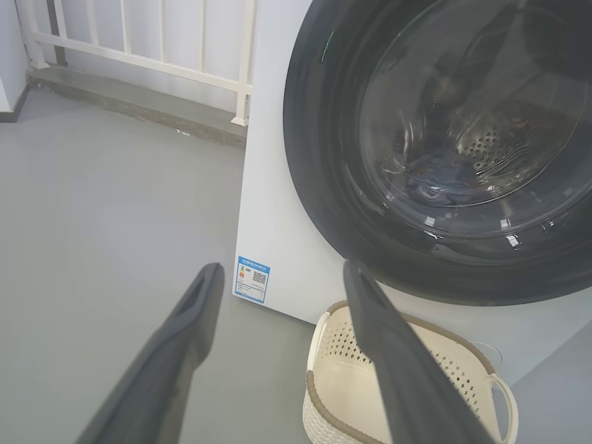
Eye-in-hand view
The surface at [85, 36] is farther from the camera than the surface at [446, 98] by 78.3 centimetres.
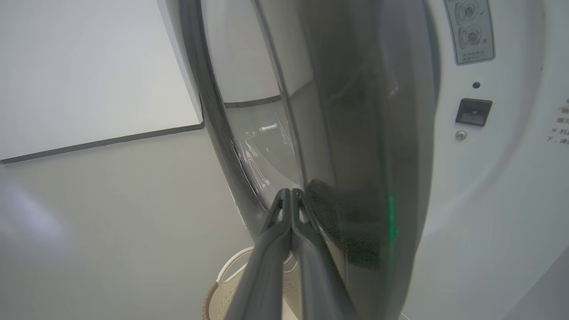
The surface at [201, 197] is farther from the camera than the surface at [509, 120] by 74.8 centimetres.
